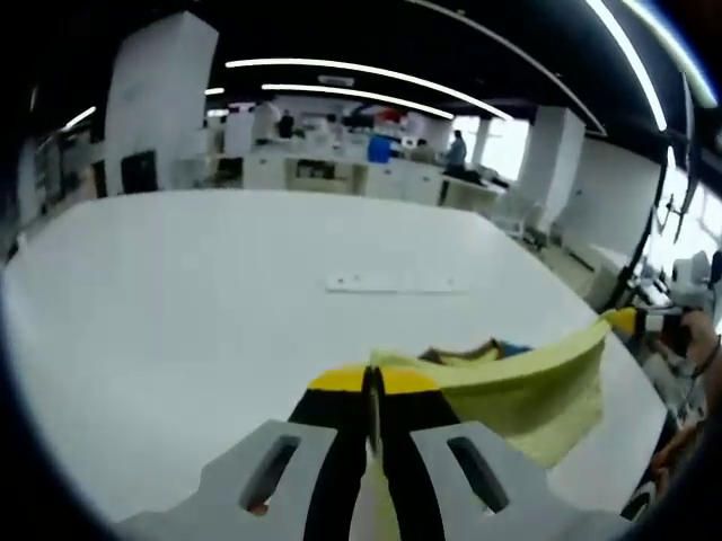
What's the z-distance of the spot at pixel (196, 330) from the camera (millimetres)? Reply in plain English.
From where the picture was taken, the spot at pixel (196, 330) is about 256 millimetres away.
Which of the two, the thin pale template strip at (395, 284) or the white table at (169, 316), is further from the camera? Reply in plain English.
As for the thin pale template strip at (395, 284) and the white table at (169, 316), the farther away is the thin pale template strip.
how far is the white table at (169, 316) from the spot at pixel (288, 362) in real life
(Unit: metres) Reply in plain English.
The spot at pixel (288, 362) and the white table at (169, 316) are 0.206 metres apart.
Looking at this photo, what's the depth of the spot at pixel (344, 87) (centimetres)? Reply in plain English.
Measured from the camera, the spot at pixel (344, 87) is 493.7 centimetres away.
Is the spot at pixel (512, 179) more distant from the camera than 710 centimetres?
no
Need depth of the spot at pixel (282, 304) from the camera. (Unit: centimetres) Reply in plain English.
The camera is separated from the spot at pixel (282, 304) by 34.3 centimetres.
